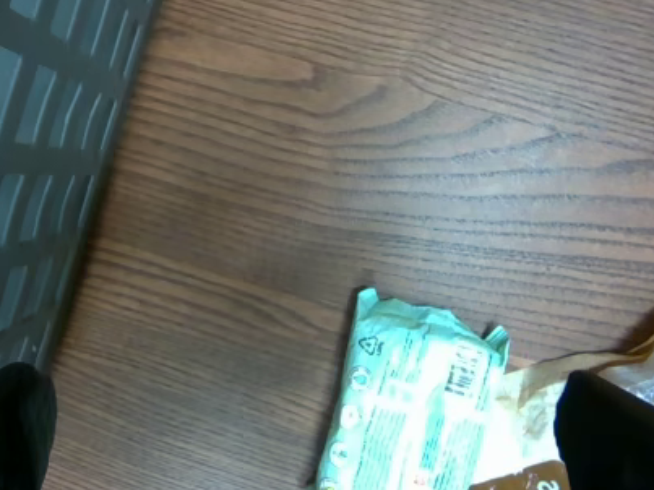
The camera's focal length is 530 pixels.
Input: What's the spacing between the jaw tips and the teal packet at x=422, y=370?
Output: Around 17.9 cm
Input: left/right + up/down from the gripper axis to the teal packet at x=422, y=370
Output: 6.2 cm right; 11.2 cm down
